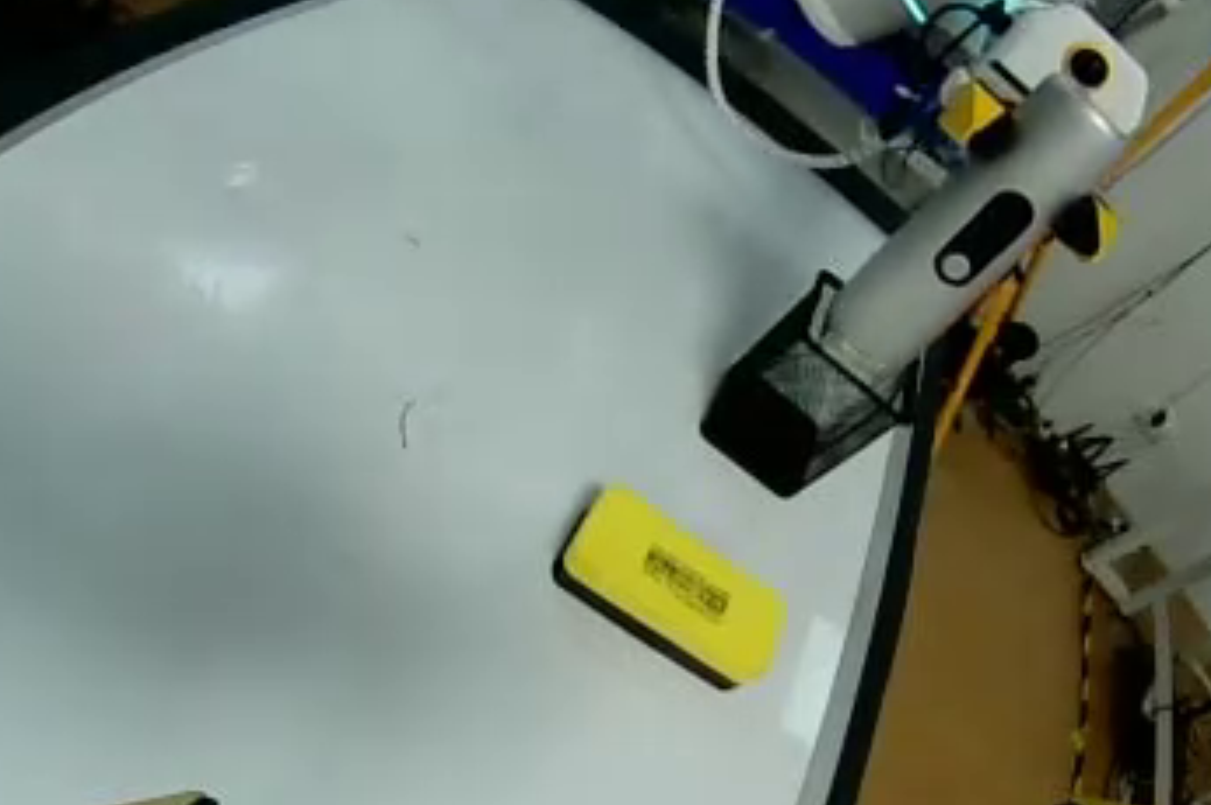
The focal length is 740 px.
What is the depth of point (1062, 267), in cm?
218.1
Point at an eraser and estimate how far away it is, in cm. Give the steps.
Position in the image: (691, 582)
Edges: (574, 522), (775, 662)
Apparent size = sqrt((775 - 574)**2 + (662 - 522)**2) = 245 px
Actual size ~ 11.6 cm
Depth = focal length * actual size / apparent size = 740 * 11.6 / 245 = 35.0 cm
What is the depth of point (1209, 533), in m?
2.53
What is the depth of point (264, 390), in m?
0.30
